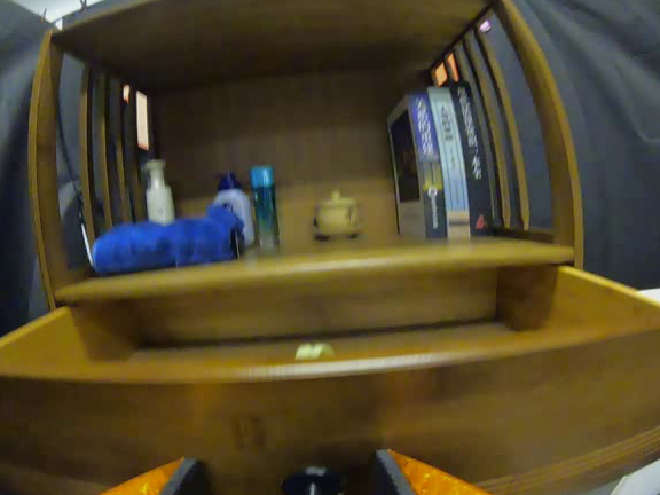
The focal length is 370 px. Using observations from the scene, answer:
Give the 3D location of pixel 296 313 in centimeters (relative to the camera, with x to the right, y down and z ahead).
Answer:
(-4.2, 9.4, 45.2)

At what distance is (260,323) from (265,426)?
0.330 meters

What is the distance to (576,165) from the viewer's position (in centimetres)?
30.3

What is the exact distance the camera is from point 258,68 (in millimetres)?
601

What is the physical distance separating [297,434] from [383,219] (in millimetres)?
579

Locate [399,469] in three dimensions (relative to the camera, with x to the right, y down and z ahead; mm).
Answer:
(30, 95, 115)

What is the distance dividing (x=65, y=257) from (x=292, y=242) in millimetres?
411

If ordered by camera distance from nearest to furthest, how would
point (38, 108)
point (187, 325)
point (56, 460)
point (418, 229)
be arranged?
point (56, 460) → point (38, 108) → point (187, 325) → point (418, 229)

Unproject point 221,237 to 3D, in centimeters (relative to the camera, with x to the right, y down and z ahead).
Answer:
(-12.2, -1.5, 40.6)

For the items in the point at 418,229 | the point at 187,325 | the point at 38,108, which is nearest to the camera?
the point at 38,108

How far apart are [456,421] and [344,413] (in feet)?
0.167

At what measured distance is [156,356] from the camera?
1.341 ft

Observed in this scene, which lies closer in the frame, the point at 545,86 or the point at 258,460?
the point at 258,460

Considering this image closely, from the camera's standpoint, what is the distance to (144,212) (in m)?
0.586

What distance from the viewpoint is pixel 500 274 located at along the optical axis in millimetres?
440

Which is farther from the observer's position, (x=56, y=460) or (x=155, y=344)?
(x=155, y=344)

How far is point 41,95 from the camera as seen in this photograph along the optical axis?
29.6cm

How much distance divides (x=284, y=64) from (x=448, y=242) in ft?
1.521

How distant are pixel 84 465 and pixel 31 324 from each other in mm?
193

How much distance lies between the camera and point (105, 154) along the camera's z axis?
0.464 meters

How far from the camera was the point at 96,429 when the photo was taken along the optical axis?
128mm

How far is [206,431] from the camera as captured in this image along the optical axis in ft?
0.425

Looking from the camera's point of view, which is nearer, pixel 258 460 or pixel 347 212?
pixel 258 460
